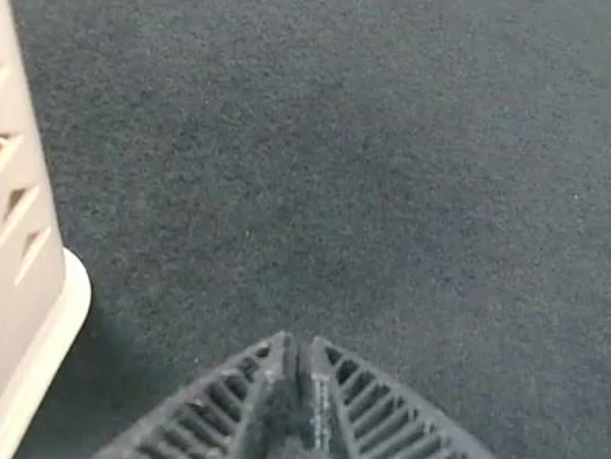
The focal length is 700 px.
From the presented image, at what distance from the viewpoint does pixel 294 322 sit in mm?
209

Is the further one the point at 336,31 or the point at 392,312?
the point at 336,31

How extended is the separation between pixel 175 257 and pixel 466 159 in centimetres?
11.1

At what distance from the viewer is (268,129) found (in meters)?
0.245

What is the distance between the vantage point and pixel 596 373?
0.218m

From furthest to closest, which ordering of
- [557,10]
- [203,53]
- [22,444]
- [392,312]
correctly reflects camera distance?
[557,10], [203,53], [392,312], [22,444]

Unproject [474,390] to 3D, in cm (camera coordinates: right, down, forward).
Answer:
(5.0, 4.8, 20.8)

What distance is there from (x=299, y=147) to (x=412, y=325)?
0.073 metres

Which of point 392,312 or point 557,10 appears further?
point 557,10

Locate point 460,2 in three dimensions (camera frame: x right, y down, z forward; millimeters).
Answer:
(67, -98, 301)

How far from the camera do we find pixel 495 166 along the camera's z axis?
255mm

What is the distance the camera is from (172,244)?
0.710ft

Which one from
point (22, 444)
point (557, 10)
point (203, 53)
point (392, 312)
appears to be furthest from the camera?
point (557, 10)

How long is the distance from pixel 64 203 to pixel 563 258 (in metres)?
0.165

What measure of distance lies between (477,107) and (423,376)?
0.376 feet

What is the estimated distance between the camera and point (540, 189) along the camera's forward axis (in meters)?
0.254

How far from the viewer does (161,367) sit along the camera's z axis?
19.8 cm

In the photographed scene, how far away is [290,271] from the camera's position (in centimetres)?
21.8

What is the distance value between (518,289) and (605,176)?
0.069 m

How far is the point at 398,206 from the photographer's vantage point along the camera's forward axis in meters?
0.238

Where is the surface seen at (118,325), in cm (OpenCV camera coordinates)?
(-5.3, 2.7, 20.2)

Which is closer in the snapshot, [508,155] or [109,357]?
[109,357]

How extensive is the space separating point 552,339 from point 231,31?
0.522 feet
